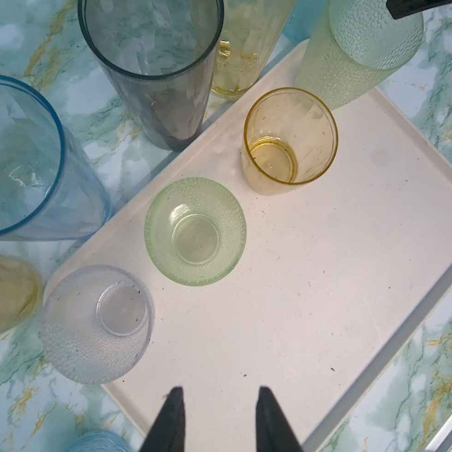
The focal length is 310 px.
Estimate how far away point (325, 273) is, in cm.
30.4
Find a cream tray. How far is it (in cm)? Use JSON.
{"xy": [308, 305], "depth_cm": 29.9}
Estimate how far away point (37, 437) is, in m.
0.27
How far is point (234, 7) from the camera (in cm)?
19.6
